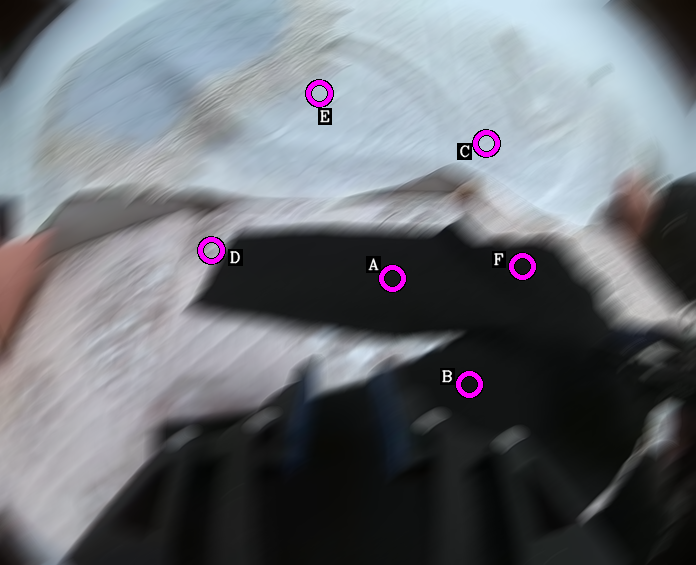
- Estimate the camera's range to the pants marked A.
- 295 mm.
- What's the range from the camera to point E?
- 358 mm.
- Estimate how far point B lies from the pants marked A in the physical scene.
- 142 mm.
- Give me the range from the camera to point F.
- 316 mm.
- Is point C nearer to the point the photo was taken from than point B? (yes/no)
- No.
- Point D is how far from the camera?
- 358 mm.
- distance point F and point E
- 426 mm.
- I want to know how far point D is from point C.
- 568 mm.
